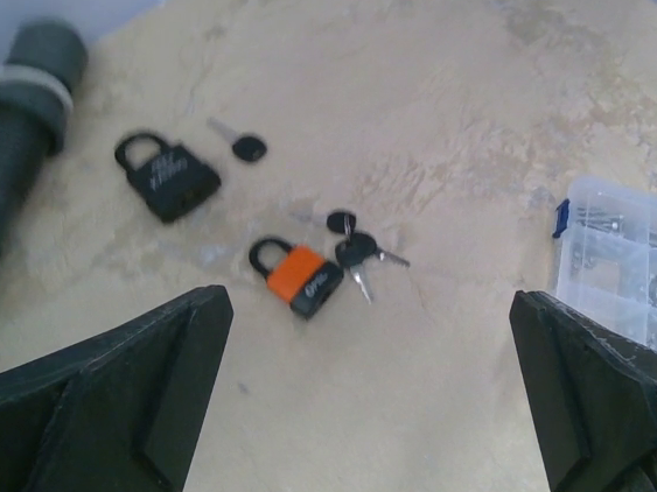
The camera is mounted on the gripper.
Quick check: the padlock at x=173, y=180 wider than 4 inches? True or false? false
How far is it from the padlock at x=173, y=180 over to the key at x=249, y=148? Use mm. 73 millimeters
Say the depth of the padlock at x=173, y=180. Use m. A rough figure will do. 0.39 meters
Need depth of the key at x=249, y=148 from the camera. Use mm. 437 millimeters
